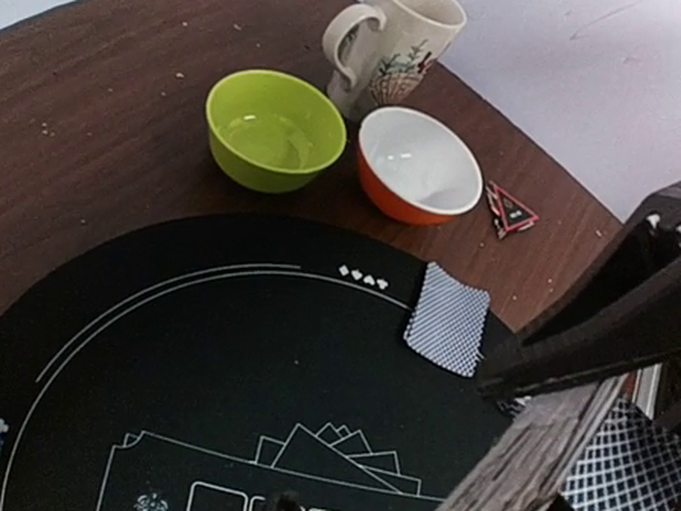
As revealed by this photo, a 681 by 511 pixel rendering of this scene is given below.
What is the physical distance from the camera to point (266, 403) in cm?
31.4

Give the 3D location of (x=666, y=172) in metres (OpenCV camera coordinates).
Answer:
(0.436, -0.114, 0.584)

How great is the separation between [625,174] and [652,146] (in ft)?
0.19

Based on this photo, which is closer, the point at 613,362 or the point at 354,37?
the point at 613,362

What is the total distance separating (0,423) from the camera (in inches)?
9.50

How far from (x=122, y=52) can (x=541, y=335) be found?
1.493ft

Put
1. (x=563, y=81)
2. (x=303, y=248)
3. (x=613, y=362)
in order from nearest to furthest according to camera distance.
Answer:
(x=613, y=362) → (x=303, y=248) → (x=563, y=81)

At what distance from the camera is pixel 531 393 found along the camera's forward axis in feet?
0.36

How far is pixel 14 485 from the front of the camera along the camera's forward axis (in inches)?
8.93

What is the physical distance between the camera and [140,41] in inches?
17.56

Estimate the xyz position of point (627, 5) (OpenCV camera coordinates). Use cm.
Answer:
(34.3, -31.2, 50.7)

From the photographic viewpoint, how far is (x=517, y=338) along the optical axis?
0.13m

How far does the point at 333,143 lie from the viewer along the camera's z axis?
15.98 inches

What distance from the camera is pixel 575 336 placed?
0.340 feet

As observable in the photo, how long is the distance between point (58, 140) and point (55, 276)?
0.12m

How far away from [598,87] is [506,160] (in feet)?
0.58

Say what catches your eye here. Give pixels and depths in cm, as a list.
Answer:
- patterned mug [394, 35]: 40.7 cm
- green bowl [272, 128]: 42.7 cm
- white-orange bowl [420, 166]: 45.8 cm

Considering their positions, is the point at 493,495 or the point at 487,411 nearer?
the point at 493,495
